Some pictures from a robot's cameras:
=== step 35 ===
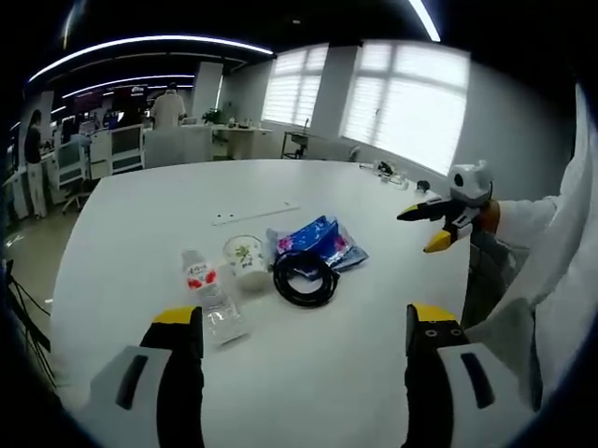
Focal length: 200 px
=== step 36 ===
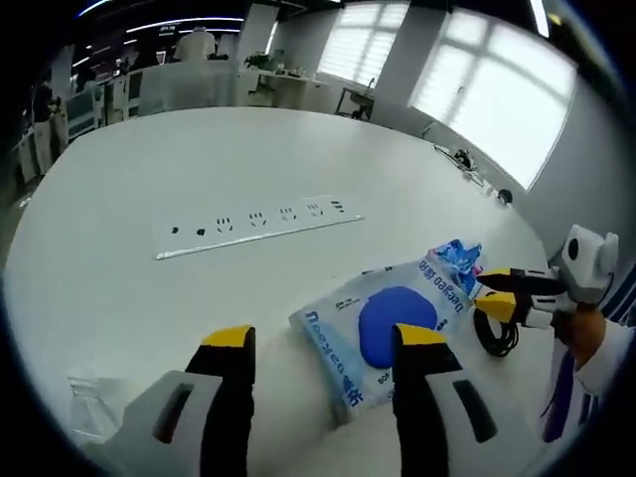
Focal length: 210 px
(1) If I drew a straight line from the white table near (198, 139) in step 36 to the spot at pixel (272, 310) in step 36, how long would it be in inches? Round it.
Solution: 16
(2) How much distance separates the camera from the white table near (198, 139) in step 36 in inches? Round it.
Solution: 14
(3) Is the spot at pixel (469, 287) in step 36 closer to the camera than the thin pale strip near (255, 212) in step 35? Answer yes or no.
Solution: yes
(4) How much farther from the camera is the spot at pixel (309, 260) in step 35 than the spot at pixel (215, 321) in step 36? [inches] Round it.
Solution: 9
